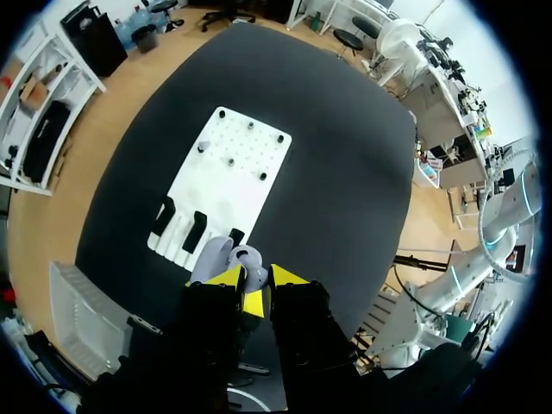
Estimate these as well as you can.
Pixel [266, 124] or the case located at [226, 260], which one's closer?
I'd say the case located at [226, 260].
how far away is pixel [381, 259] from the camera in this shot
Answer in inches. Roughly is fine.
The camera is 13in from pixel [381, 259].
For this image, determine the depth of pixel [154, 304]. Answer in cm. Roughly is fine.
The camera is 26cm from pixel [154, 304].
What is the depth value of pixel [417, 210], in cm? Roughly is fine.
I'd say 123cm.
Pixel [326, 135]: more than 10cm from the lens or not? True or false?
True
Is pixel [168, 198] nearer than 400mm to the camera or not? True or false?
True
